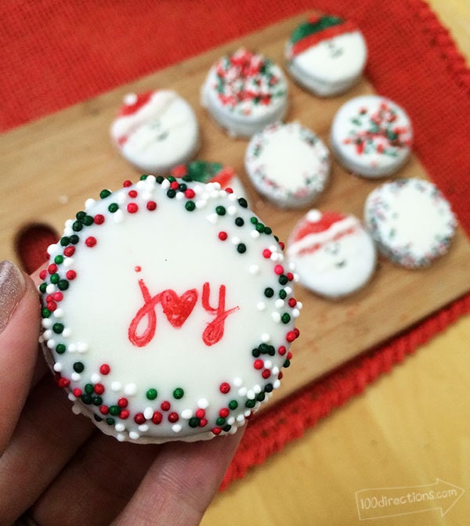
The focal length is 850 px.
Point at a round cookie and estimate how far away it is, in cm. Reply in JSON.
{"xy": [168, 311], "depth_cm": 16.3}
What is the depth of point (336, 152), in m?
0.24
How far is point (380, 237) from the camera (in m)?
0.23
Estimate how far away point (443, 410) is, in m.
0.22
